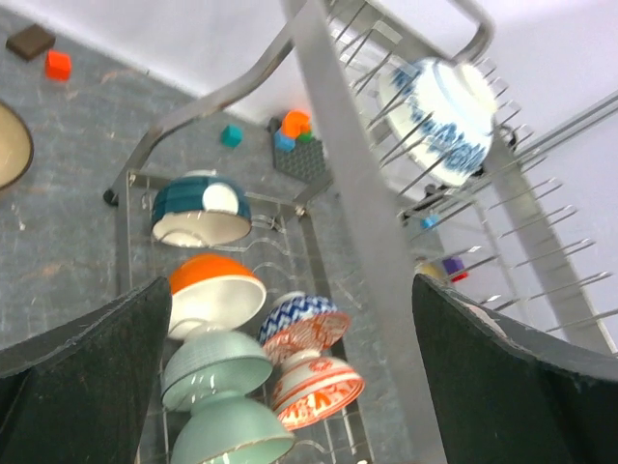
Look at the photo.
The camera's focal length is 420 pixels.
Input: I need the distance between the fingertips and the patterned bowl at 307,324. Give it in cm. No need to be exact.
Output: 35
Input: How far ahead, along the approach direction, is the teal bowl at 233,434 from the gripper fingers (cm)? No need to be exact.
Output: 1
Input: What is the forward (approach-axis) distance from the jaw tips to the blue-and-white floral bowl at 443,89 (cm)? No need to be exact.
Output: 20
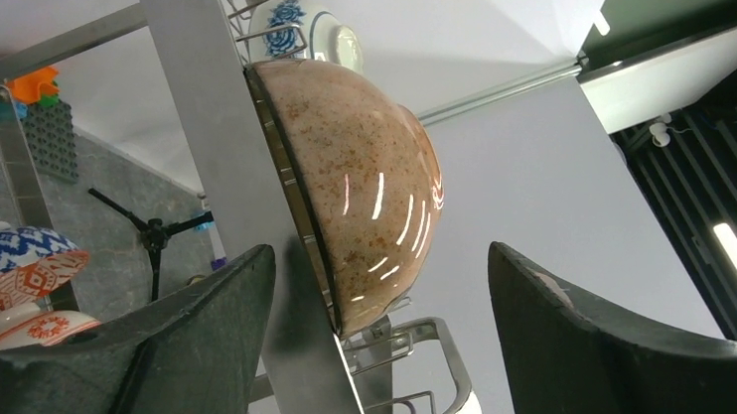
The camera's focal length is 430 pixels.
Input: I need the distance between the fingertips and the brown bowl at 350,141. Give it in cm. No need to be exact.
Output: 4
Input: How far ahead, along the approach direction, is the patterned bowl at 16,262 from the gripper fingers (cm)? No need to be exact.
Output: 8
